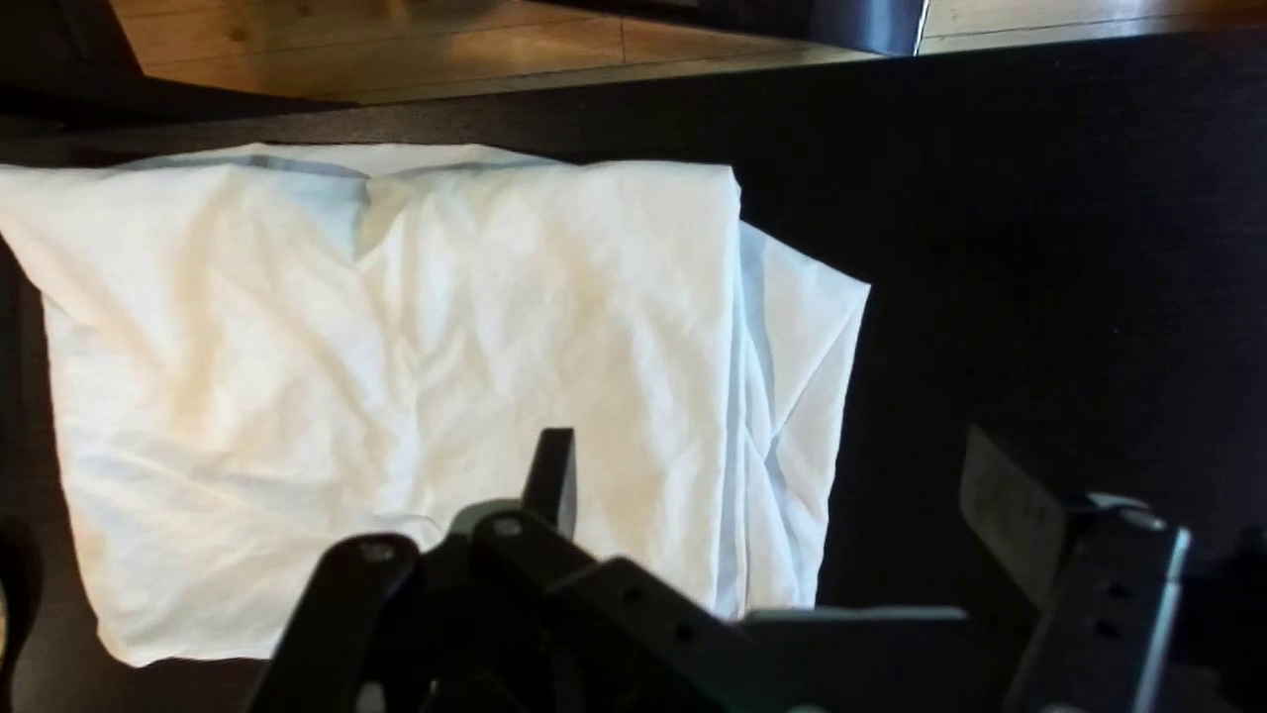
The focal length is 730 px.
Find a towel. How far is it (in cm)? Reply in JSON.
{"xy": [397, 395], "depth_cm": 35.0}
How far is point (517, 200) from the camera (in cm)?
32.2
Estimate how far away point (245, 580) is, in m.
0.372
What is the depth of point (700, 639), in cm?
8.3
